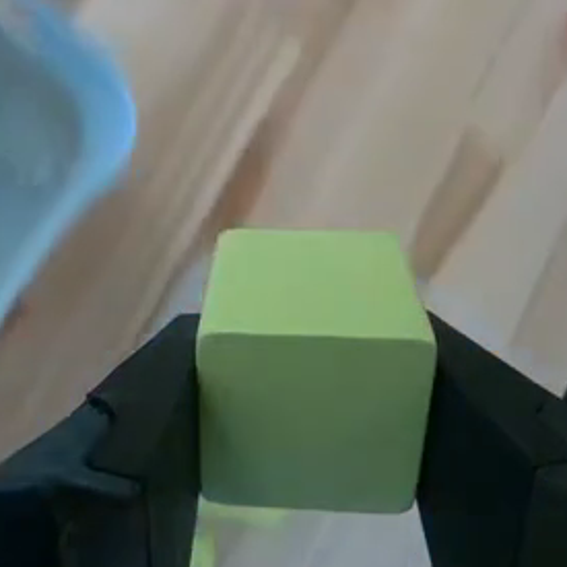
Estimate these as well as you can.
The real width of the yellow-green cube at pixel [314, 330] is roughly 1.2 in.
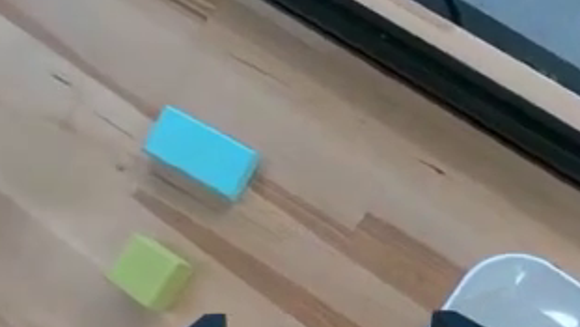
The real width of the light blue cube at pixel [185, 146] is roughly 1.2 in.
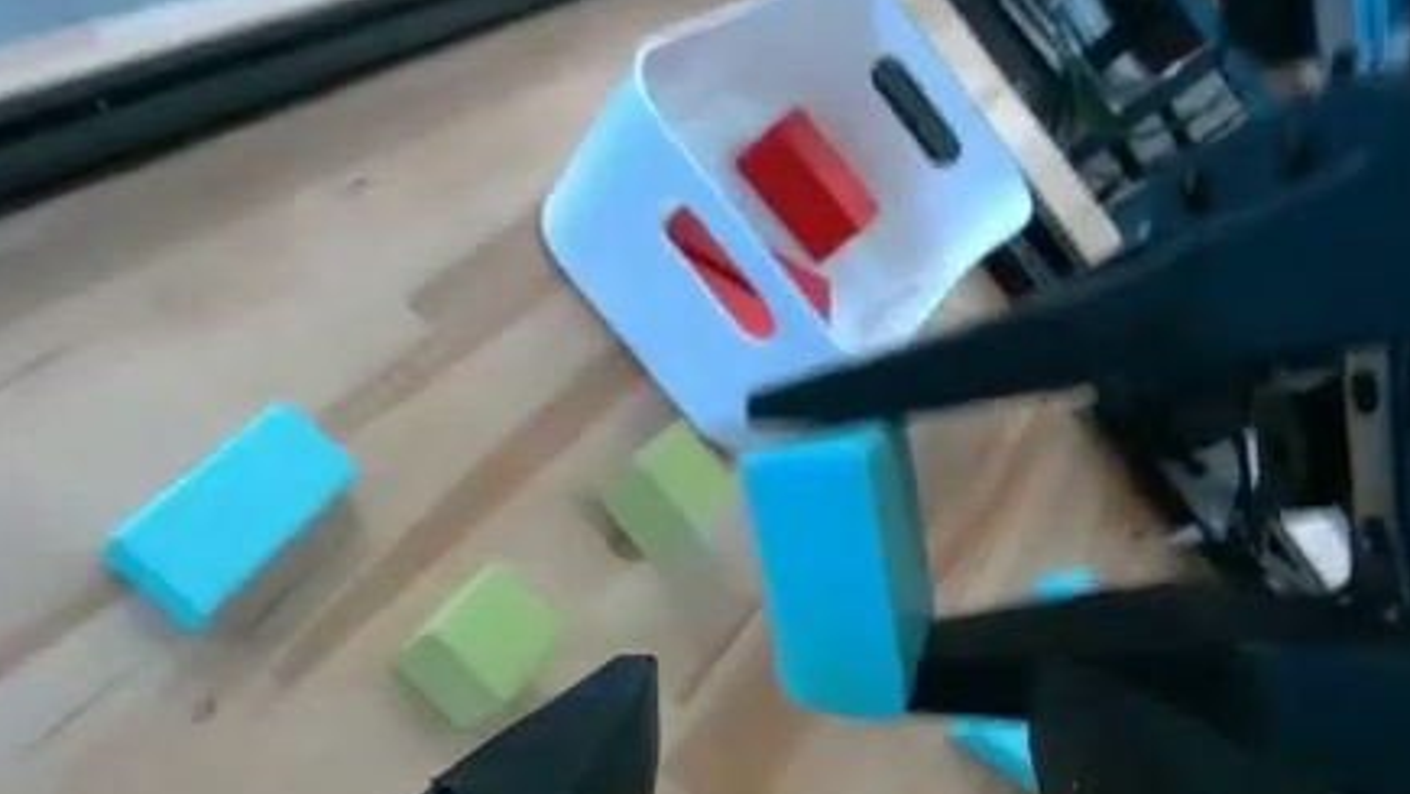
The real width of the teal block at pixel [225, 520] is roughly 1.2 in.
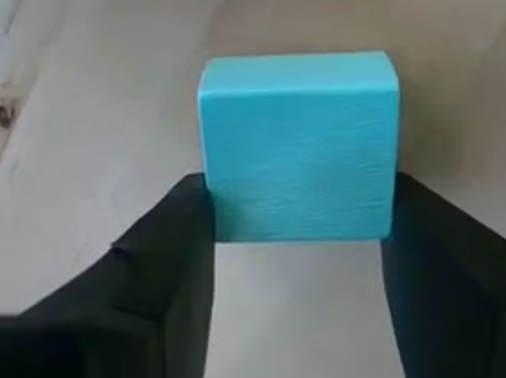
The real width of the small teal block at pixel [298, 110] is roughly 1.1 in.
